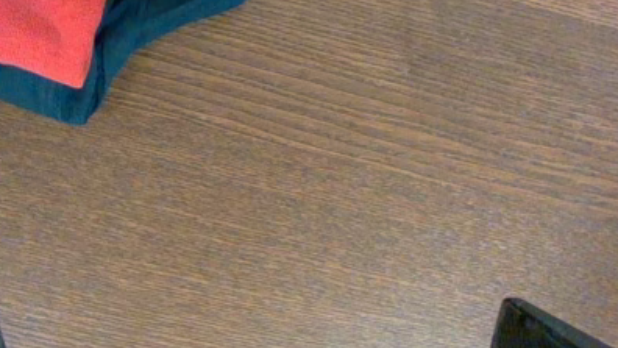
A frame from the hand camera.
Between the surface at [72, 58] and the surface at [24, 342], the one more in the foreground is the surface at [72, 58].
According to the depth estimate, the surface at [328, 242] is 25.8 centimetres from the camera.
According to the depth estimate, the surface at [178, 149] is 25.0 centimetres from the camera.
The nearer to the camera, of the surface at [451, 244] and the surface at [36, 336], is the surface at [36, 336].
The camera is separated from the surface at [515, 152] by 27.9 centimetres.
